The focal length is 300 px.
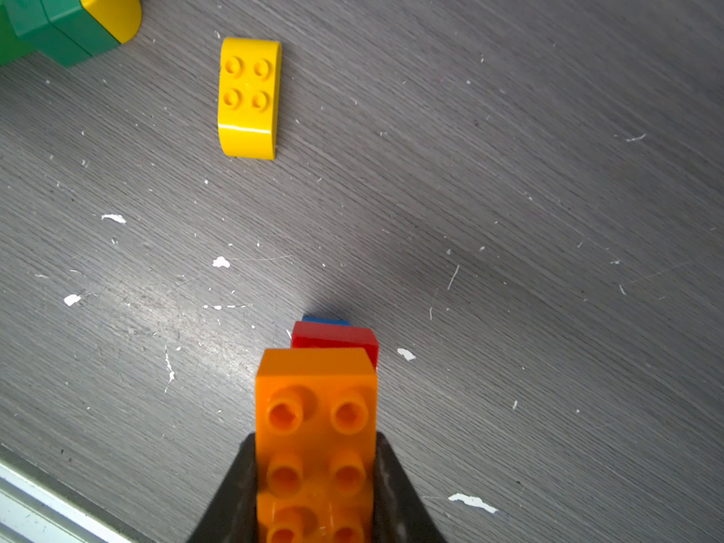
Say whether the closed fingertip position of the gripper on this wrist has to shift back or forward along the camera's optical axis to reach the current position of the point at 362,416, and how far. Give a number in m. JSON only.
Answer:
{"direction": "back", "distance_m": 0.018}

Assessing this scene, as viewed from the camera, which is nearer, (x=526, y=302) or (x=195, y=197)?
(x=195, y=197)

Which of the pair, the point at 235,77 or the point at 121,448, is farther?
the point at 121,448

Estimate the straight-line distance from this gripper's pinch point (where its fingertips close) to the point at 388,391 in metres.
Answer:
0.121

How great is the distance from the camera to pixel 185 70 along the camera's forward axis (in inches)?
6.95

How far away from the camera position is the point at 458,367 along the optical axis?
21.3 centimetres

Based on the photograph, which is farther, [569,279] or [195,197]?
[569,279]

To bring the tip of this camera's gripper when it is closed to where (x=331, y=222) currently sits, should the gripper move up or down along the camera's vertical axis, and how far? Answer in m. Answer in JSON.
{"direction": "up", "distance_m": 0.080}

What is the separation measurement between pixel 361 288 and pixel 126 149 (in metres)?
0.172

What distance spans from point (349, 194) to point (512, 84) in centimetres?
11.7

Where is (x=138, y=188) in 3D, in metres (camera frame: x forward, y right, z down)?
(0.178, -0.144, -0.050)

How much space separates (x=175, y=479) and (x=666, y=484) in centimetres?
33.8

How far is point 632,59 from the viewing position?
210 mm

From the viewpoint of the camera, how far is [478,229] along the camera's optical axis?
207mm

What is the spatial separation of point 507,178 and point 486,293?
2.72 inches

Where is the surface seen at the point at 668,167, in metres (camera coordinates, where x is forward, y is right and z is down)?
(0.218, 0.186, -0.060)

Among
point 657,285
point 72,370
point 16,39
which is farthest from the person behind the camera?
point 657,285

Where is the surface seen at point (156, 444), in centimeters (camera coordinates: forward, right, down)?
(19.3, -14.4, 11.3)

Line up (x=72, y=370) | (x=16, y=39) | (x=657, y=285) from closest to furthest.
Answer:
(x=16, y=39)
(x=72, y=370)
(x=657, y=285)

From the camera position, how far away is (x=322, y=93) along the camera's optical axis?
18.8 centimetres

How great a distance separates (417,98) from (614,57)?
0.392ft

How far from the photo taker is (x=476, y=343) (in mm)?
213

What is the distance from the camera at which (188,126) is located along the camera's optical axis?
0.179 metres

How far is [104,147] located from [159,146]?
3.5 cm

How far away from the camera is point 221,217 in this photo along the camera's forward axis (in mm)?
186

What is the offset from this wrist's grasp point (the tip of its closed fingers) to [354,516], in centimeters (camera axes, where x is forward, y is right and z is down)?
(-1.9, 1.1, 0.5)

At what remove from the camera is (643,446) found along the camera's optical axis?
0.765 feet
